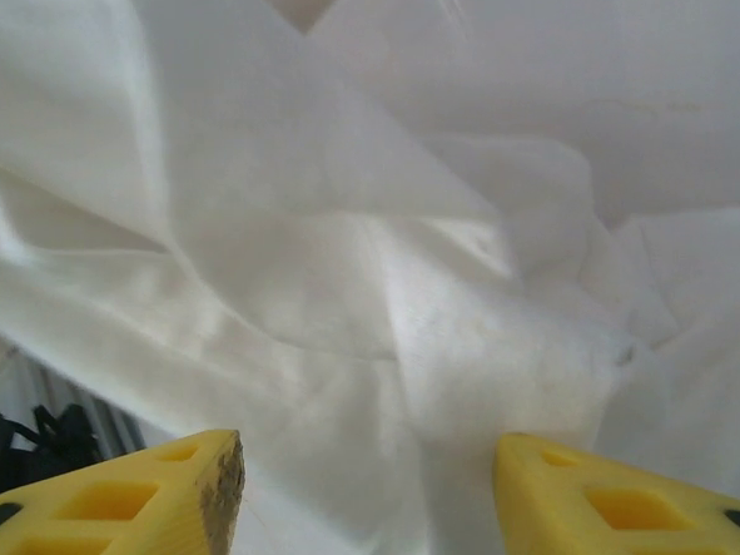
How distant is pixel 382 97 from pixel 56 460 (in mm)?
437

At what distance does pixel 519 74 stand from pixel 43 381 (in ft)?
1.877

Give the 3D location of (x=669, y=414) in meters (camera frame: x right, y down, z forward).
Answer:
(0.133, 0.061, 0.219)

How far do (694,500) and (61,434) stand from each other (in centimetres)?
52.5

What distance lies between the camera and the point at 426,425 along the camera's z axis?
100 millimetres

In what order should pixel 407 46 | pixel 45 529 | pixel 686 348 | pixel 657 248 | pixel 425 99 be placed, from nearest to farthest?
1. pixel 45 529
2. pixel 686 348
3. pixel 657 248
4. pixel 425 99
5. pixel 407 46

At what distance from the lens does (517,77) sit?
377mm

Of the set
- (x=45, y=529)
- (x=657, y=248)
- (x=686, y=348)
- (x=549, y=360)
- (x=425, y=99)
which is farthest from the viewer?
(x=425, y=99)

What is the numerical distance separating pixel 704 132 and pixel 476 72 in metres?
0.183

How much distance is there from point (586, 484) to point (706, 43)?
341mm

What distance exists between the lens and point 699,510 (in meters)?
0.065

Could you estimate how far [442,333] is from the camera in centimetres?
10.0

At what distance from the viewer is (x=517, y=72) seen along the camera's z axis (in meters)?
0.380

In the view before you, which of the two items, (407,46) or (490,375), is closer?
(490,375)

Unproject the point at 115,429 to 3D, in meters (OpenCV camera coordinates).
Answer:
(-0.227, 0.136, 0.433)

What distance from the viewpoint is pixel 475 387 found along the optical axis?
0.097 metres

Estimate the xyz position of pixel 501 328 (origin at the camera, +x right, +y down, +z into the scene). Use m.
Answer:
(0.025, 0.010, 0.096)

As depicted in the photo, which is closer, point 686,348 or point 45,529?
point 45,529

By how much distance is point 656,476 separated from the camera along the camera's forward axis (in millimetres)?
74

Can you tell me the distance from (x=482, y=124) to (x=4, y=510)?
1.205 feet

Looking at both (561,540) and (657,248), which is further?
(657,248)

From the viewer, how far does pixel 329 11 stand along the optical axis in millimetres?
597

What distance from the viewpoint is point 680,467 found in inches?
8.19
